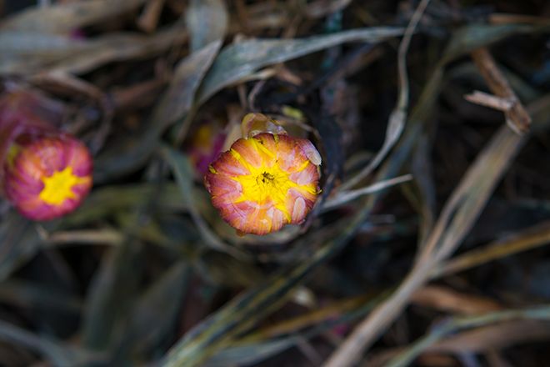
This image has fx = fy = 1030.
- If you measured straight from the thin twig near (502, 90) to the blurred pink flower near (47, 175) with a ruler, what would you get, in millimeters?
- around 95 millimeters
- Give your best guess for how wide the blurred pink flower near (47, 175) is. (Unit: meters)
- around 0.02 meters
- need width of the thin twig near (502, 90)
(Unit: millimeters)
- around 3 millimeters
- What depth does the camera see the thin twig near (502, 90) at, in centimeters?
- around 22 centimeters
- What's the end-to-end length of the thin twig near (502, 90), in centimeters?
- around 2 centimeters
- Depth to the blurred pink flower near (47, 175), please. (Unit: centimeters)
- around 19 centimeters
